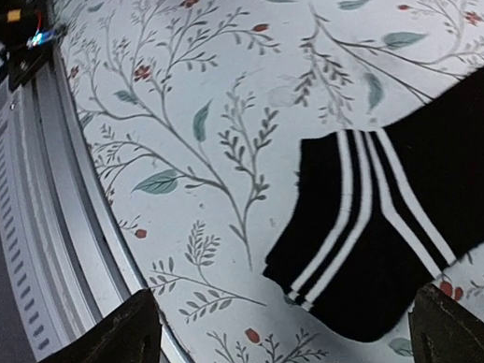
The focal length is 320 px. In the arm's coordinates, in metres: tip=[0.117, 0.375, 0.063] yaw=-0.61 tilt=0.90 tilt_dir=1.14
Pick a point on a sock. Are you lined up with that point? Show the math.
Sock: at (399, 198)
Going straight down, the gripper lands at: (304, 301)
Offset right in the image ≈ 0.046 m
Offset up in the image ≈ 0.043 m
Image right, in the arm's axes = (cos(yaw), sin(yaw)) = (cos(-0.61), sin(-0.61)) = (0.820, -0.573)
Image up, in the arm's axes = (-sin(yaw), cos(yaw)) = (0.573, 0.820)
Move = offset right × image right + offset up × image up = 0.046 × (0.820, -0.573) + 0.043 × (0.573, 0.820) = (0.062, 0.009) m
New position = tip + move = (0.117, 0.375) + (0.062, 0.009) = (0.179, 0.384) m
Distance to move = √(0.062² + 0.009²) = 0.063 m
Lined up (within 0.02 m)? 0.063 ≥ 0.02, so no
